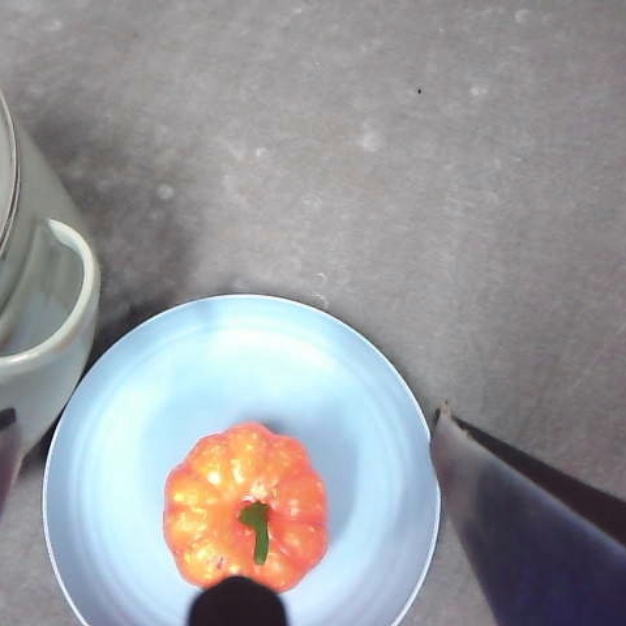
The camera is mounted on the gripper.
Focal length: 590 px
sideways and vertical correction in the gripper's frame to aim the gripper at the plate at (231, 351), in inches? Move 0.1 in to the right and 3.0 in down.
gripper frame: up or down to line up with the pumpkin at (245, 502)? Go down.
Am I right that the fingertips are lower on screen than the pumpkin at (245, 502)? No.
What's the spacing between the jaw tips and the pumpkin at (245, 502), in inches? Approximately 5.6 in.
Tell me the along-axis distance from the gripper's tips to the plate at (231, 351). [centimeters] Close to 20.2 cm.
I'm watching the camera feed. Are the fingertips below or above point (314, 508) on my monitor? In the picture, the fingertips are above point (314, 508).
